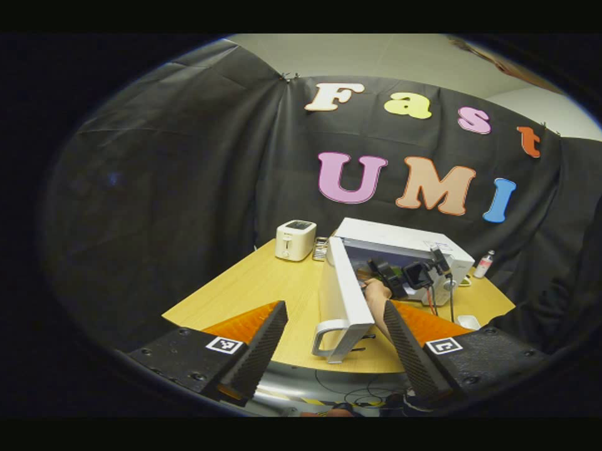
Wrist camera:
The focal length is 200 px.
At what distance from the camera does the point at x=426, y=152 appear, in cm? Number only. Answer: 72.2
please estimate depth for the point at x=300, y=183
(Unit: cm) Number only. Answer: 94.4
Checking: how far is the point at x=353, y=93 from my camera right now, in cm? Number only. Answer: 74.3
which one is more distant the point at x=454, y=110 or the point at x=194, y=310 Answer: point at x=454, y=110
